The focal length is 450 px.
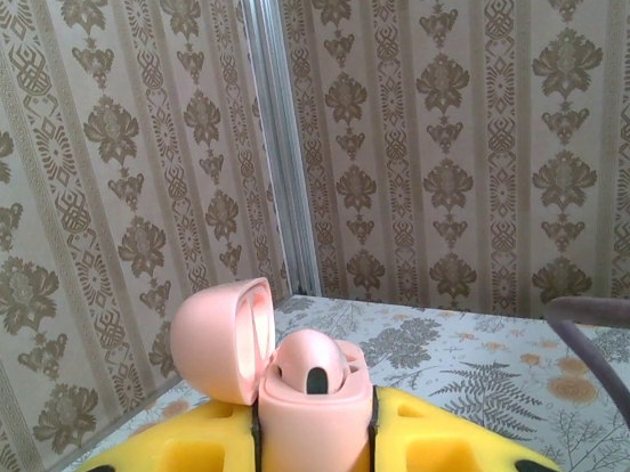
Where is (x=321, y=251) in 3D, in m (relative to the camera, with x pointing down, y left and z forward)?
(0.027, -0.010, 0.770)

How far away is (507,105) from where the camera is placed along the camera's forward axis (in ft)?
1.829

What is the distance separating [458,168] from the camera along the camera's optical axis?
2.000 feet

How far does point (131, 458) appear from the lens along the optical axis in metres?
0.060

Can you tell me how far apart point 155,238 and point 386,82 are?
37.4 cm

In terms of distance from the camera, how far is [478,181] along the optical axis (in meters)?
0.602

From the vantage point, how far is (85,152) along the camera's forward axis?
0.458 m

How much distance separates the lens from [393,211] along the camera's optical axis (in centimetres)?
67.8

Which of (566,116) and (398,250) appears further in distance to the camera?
(398,250)

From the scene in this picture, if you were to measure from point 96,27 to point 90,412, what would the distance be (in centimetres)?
40.9

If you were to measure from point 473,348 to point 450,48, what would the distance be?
0.372 m

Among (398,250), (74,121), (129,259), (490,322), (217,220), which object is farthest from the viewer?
(398,250)

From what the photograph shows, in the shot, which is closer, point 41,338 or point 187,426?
point 187,426

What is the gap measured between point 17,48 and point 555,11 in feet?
1.822

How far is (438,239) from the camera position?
65.4 centimetres

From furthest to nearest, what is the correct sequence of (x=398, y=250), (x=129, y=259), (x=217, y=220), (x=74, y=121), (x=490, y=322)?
(x=398, y=250)
(x=217, y=220)
(x=490, y=322)
(x=129, y=259)
(x=74, y=121)

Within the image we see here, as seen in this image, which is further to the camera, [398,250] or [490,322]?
[398,250]

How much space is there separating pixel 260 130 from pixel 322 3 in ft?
0.659

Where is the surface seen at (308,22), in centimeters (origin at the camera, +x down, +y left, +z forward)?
(-31.2, 1.0, 65.7)

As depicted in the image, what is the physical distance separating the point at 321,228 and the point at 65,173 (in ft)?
1.351

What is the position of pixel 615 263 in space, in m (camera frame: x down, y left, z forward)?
(0.034, -0.368, 0.547)

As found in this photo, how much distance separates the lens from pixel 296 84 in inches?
27.45

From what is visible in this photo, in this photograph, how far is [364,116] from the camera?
0.657 m
